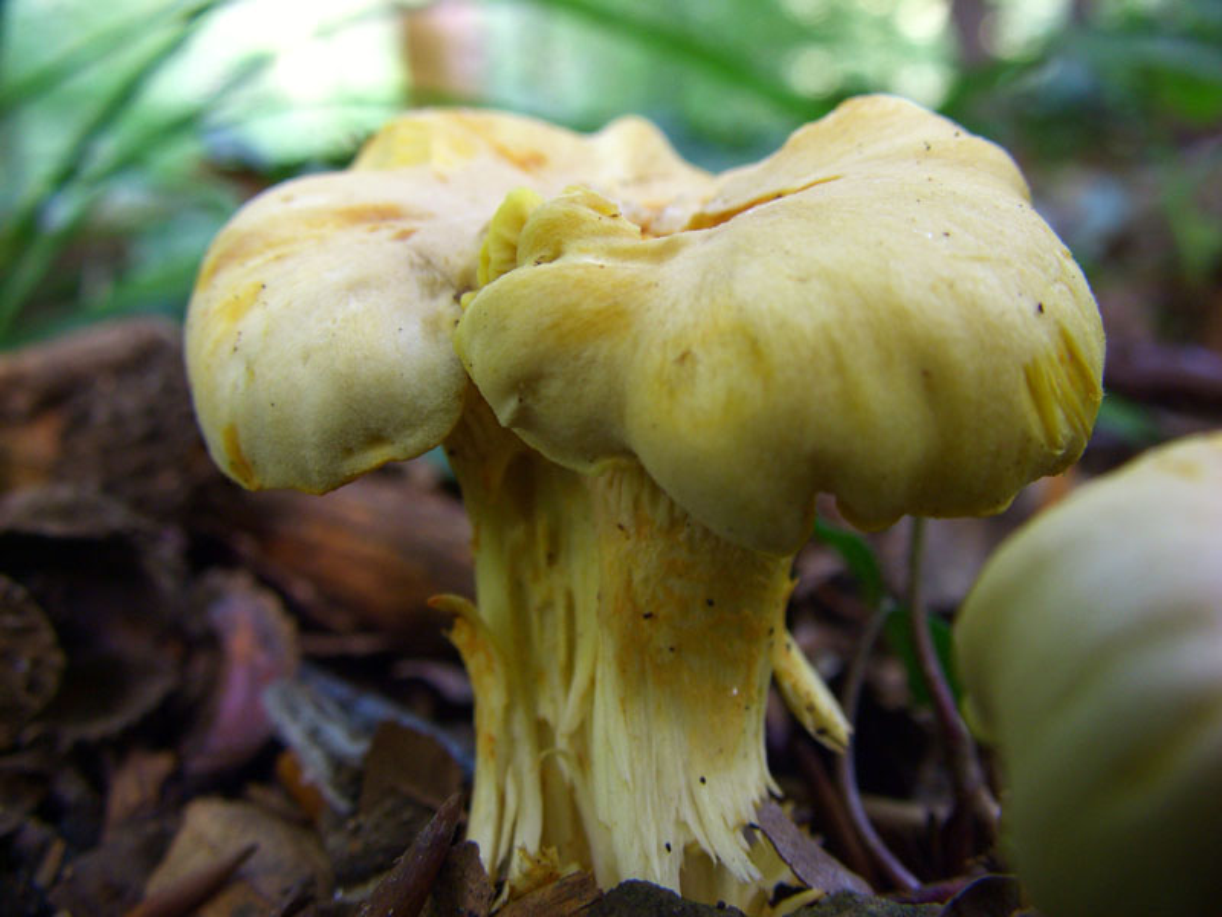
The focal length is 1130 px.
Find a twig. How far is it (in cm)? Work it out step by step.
Location: (944, 700)
Edge pixels: (914, 517), (990, 838)
Size in pixels = sqrt((990 - 914)^2 + (838 - 517)^2) = 330 px
True size ≈ 3.3 cm
Distance from the camera = focal length * true size / size in pixels = 1130 * 3.3 / 330 = 11.3 cm
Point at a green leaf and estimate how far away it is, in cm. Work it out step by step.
Location: (909, 654)
Edge pixels: (895, 605), (956, 703)
Size in pixels = sqrt((956 - 895)^2 + (703 - 605)^2) = 115 px
True size ≈ 1.2 cm
Distance from the camera = focal length * true size / size in pixels = 1130 * 1.2 / 115 = 11.8 cm
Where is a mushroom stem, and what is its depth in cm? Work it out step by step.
Location: (523, 642)
Edge pixels: (472, 390), (518, 876)
Size in pixels = sqrt((518 - 472)^2 + (876 - 390)^2) = 488 px
True size ≈ 4.6 cm
Distance from the camera = focal length * true size / size in pixels = 1130 * 4.6 / 488 = 10.7 cm
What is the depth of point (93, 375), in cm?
16.4
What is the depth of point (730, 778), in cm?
10.2
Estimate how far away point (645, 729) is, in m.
0.100
